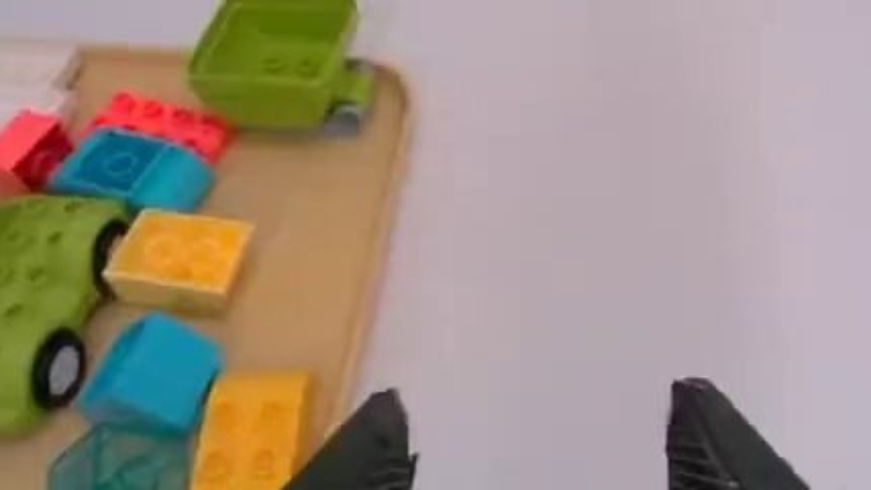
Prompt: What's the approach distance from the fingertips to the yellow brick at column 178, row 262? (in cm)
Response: about 18.3 centimeters

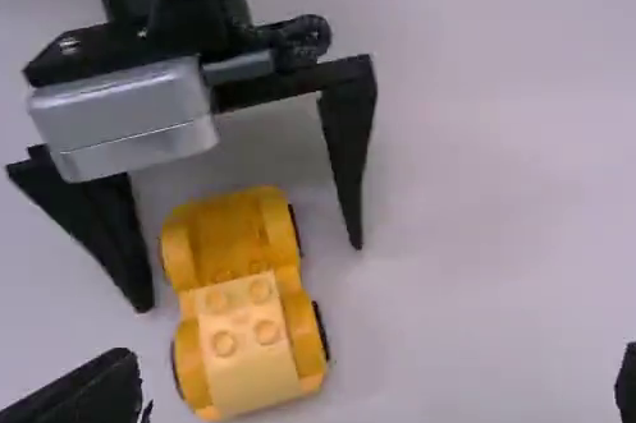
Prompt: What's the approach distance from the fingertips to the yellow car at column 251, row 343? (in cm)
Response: about 7.5 centimeters

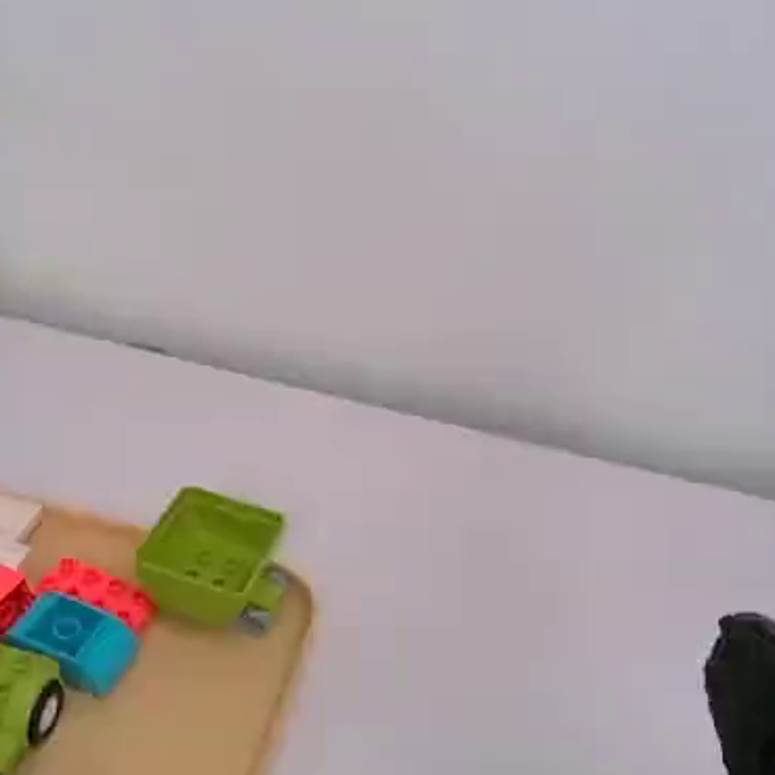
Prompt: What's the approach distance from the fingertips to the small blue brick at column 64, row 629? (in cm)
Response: about 24.1 centimeters

